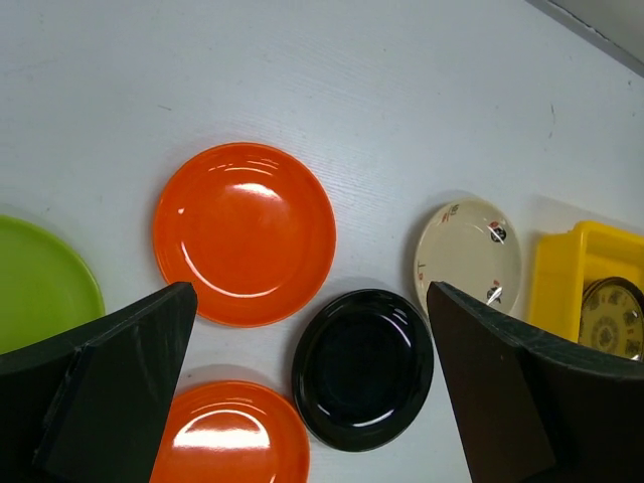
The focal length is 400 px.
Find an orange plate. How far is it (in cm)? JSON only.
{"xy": [245, 228], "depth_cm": 33.1}
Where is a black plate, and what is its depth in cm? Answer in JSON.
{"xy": [363, 364], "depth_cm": 37.3}
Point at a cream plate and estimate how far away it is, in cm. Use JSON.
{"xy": [468, 249], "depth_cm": 43.1}
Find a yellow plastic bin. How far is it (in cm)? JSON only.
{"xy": [594, 252], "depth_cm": 50.7}
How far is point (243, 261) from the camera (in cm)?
33.0
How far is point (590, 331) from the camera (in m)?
0.489
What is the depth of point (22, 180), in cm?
27.2
